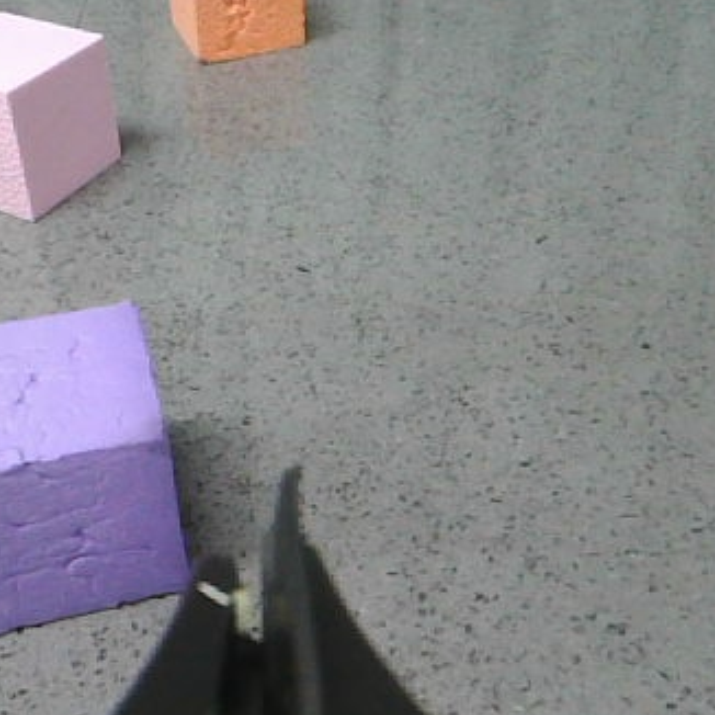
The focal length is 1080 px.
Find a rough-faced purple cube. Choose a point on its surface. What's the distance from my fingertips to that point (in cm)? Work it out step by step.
Where the fingertips would meet: at (266, 635), depth ≈ 11.7 cm
Rough-faced purple cube: at (51, 461), depth ≈ 26.0 cm
Forward = object depth - fingertip depth = 26.0 - 11.7 = 14.3 cm
Right of the fingertips ≈ -4.8 cm
Down from the fingertips ≈ -0.2 cm
Total distance = √(forward² + right² + down²) = √(14.3² + (-4.8)² + (-0.2)²) = 15.1 cm
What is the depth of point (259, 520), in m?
0.317
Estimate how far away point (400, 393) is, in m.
0.358
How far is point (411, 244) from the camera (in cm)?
42.6
